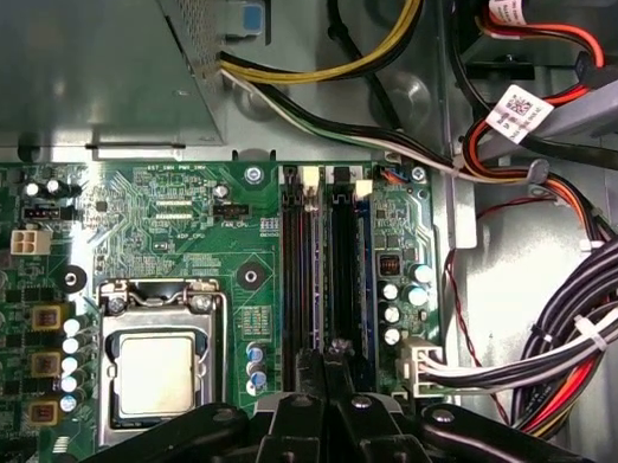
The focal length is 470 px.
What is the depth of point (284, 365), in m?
0.194
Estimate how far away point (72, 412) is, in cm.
18.8
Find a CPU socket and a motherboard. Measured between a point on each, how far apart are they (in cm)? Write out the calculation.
CPU socket: pixel (165, 327), depth ≈ 19.1 cm
Motherboard: pixel (98, 300), depth ≈ 19.2 cm
Offset across the image ≈ 3.0 cm
Depth offset = 19.2 - 19.1 = 0.1 cm
Straight-line distance = √(offset across the image² + depth offset²) = √(3.0² + 0.1²) = 3.0 cm
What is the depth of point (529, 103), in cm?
13.3
